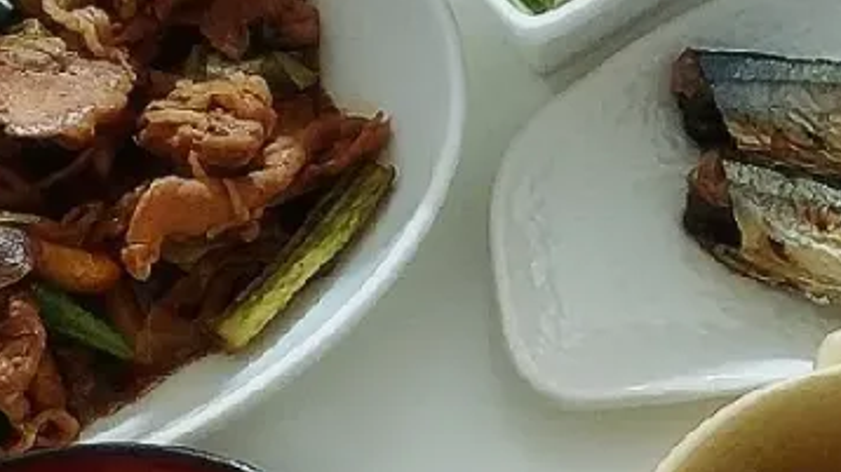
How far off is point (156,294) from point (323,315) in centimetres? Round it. 3
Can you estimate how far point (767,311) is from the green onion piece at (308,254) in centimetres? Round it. 9
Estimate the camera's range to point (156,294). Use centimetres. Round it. 49
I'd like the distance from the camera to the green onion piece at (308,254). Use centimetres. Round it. 49
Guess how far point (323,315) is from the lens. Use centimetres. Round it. 48
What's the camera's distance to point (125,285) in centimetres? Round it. 48
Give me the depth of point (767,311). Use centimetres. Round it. 50
